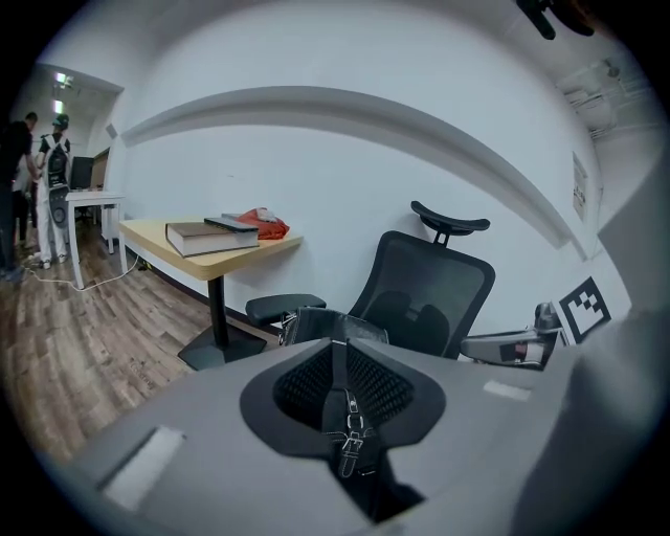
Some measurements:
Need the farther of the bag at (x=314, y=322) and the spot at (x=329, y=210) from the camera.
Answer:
spot at (x=329, y=210)
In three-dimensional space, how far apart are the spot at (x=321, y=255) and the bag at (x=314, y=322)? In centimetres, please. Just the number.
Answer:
57.2
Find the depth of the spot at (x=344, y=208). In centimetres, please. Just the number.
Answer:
76.7
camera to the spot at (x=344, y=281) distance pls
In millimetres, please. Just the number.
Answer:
855
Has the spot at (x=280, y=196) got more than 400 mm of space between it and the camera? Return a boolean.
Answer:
true
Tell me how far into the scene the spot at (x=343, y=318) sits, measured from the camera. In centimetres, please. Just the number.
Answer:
34.3
